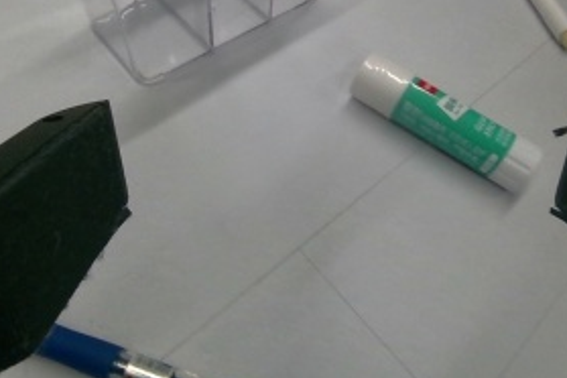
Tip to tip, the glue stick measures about 95mm.
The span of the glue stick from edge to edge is 23mm.
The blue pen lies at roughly 154mm from the camera.
